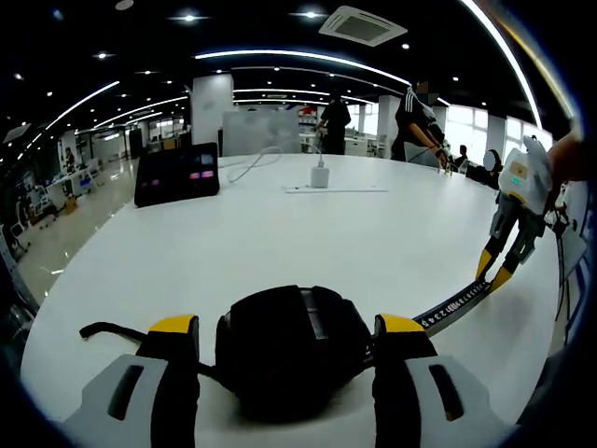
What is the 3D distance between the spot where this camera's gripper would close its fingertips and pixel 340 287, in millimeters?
105

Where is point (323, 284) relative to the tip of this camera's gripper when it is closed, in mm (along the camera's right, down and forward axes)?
(30, 4, 96)

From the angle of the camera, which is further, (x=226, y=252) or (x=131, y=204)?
(x=131, y=204)

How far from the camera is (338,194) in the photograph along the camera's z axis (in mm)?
473

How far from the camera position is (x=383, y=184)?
59.9cm

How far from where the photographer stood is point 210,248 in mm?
261

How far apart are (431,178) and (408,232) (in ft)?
2.467

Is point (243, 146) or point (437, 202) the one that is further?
point (243, 146)

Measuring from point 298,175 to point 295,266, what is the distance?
1.422ft

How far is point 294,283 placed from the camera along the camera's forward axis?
21.2 centimetres

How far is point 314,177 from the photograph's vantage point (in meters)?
0.478

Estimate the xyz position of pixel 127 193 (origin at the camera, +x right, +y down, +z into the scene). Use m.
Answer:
(-3.070, -0.634, 2.658)

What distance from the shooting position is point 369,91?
4.759 metres

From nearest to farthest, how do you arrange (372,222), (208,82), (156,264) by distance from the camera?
(156,264)
(372,222)
(208,82)

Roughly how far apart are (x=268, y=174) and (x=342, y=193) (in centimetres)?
27.1

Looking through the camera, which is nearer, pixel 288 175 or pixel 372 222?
pixel 372 222

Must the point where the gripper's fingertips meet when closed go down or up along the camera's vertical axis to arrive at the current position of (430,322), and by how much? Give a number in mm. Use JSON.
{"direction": "down", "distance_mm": 32}

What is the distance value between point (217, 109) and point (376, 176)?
14.784 feet

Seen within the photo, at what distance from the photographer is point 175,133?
13.786 feet

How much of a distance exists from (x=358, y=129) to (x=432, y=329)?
6314 mm

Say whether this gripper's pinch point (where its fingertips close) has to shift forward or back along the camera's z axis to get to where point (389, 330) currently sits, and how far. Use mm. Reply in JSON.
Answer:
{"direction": "back", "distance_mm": 35}

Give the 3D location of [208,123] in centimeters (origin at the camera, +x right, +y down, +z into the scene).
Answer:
(-197.9, -243.4, 385.0)

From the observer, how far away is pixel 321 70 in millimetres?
3544

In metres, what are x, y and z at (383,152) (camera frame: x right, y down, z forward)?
(2.605, -2.167, 4.967)

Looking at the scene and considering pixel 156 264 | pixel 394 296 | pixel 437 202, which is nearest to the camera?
pixel 394 296

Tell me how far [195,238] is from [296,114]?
1.015m

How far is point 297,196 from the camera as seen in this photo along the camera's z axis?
17.62 inches
